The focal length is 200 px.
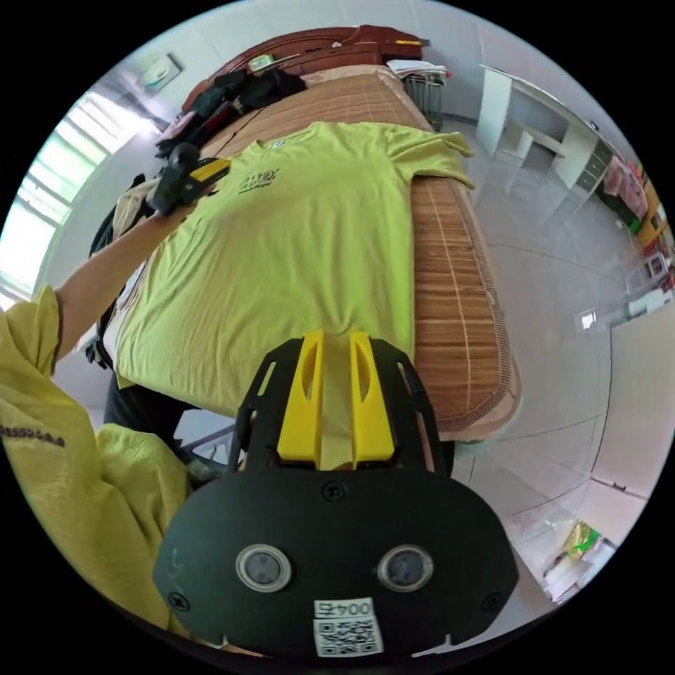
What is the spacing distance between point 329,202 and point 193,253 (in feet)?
0.998

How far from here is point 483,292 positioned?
18.0 centimetres

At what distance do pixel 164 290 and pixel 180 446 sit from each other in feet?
1.361

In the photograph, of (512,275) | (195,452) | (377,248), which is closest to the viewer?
(377,248)

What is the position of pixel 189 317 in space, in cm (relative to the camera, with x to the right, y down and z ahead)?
(-24.7, -4.3, 27.0)

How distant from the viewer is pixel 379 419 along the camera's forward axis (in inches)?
2.78

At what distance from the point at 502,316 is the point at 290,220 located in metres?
0.322

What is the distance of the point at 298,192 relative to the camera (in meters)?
0.291

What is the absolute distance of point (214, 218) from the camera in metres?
0.344

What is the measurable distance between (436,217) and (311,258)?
0.183m

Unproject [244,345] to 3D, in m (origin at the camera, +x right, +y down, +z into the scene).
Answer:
(-0.114, 0.002, 0.221)

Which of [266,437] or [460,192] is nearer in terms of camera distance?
[266,437]

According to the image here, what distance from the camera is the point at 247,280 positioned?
0.849 ft

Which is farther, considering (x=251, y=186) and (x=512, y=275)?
(x=512, y=275)

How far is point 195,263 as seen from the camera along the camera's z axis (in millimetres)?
316

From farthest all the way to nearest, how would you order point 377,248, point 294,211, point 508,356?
point 294,211 > point 377,248 > point 508,356

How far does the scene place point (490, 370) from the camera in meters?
0.158

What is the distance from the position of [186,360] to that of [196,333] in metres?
0.043

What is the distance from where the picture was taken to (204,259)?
311 mm

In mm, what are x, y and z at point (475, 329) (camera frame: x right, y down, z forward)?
(136, -14, 171)

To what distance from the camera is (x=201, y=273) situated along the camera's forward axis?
300mm
